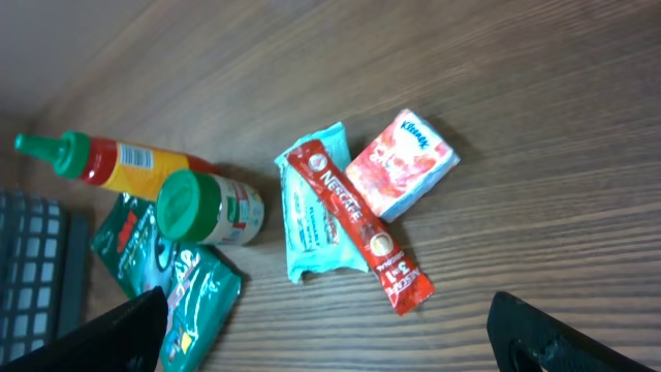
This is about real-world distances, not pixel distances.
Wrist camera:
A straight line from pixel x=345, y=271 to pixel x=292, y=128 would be 157mm long.
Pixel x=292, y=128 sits 353mm from the camera.
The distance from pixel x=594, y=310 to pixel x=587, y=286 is 13mm.
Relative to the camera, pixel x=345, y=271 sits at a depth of 287mm.
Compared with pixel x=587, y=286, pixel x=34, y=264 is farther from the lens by 284mm.
